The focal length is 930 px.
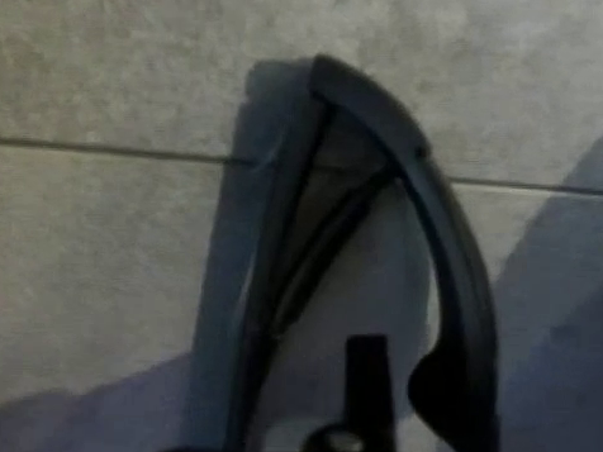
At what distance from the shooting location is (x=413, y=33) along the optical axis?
17.4 centimetres

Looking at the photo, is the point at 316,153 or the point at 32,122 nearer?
the point at 32,122

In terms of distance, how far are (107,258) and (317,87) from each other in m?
0.047

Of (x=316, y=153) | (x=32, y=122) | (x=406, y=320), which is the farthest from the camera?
(x=406, y=320)

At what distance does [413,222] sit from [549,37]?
4.6 centimetres

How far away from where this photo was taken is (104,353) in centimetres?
16.5

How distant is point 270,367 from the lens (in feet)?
0.587

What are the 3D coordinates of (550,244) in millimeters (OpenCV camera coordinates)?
(56, 4, 204)

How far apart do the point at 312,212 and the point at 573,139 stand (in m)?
0.063

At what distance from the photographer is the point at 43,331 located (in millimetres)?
159

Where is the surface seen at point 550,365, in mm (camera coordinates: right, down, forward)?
(59, 33, 215)

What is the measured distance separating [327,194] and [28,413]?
66 millimetres

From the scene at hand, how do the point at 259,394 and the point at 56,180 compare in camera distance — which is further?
the point at 259,394

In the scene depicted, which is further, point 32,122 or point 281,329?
point 281,329

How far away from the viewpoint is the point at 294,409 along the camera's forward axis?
0.186 meters

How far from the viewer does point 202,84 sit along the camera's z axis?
0.523ft

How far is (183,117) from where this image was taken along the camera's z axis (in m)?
0.160

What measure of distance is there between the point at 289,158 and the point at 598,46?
0.074 meters

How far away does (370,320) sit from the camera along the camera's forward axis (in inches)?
7.38

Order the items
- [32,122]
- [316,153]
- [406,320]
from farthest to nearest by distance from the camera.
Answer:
1. [406,320]
2. [316,153]
3. [32,122]

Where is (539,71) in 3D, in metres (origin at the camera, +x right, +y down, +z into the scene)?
(0.048, -0.031, 0.189)

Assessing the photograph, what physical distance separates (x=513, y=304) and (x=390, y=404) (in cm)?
7.6

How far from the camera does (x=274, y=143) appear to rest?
0.168 m
